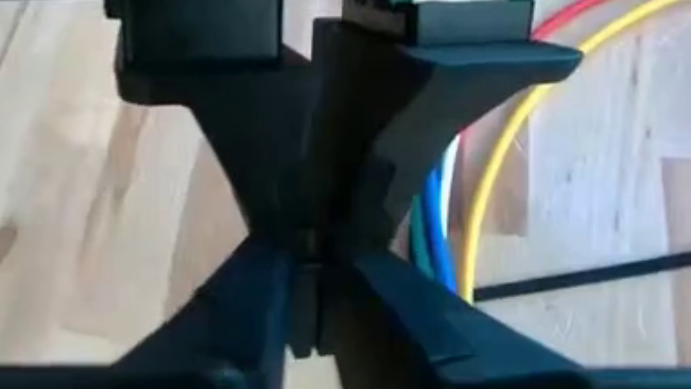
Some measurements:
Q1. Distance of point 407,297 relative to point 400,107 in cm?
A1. 3.4 cm

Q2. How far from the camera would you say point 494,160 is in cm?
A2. 23.1 cm

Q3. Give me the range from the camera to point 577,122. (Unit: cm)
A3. 23.5 cm

